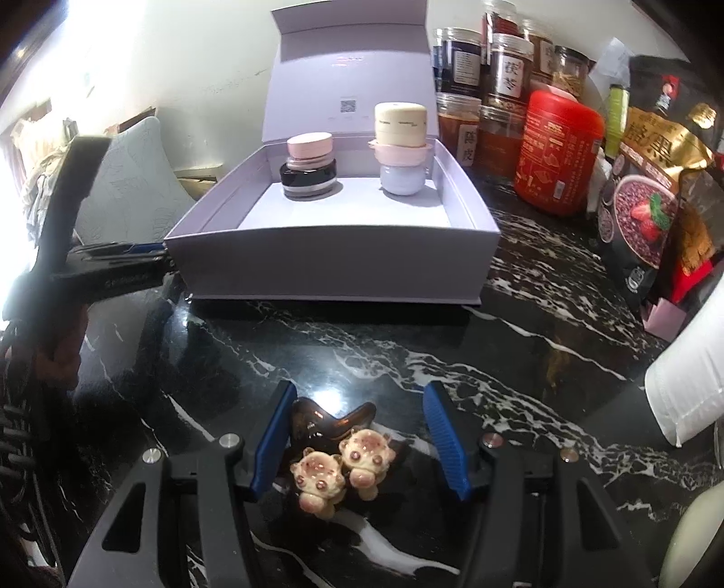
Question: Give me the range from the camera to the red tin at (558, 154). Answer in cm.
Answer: Depth: 21.3cm.

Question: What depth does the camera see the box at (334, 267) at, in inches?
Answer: 6.5in, roughly.

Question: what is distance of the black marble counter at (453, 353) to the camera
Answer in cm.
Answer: It's 15.8cm away.

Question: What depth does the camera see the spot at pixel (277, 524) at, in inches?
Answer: It's about 3.9in away.

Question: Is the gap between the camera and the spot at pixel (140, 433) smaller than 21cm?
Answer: yes

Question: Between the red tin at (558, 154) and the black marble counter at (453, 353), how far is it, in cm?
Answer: I get 26.7cm.

